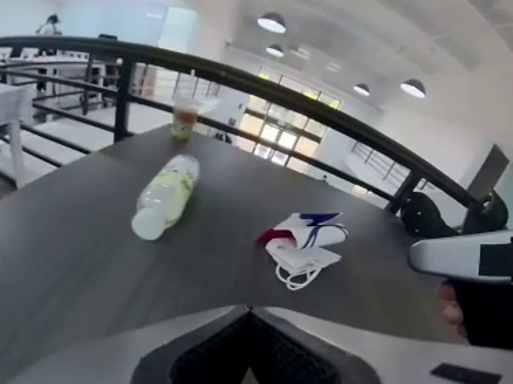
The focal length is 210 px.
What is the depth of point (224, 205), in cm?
41.6
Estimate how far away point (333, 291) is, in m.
0.315
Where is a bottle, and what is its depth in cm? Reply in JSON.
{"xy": [166, 195], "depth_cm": 28.0}
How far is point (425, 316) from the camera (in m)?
0.327
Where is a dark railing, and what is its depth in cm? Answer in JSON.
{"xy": [124, 85], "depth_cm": 77.8}
